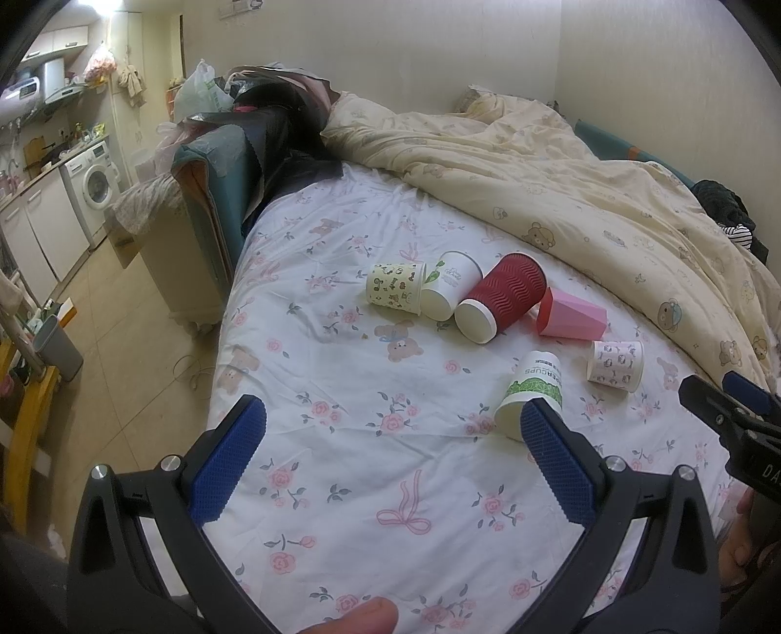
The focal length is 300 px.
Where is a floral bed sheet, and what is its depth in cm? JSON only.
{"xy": [342, 439], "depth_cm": 27.3}
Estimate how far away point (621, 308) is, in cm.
40.9
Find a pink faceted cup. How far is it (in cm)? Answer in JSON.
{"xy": [574, 317], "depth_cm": 35.4}
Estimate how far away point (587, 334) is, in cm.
35.8
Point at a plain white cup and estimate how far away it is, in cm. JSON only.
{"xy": [449, 286], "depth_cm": 37.0}
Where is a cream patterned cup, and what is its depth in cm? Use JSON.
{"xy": [396, 288], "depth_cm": 37.1}
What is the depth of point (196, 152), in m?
0.33
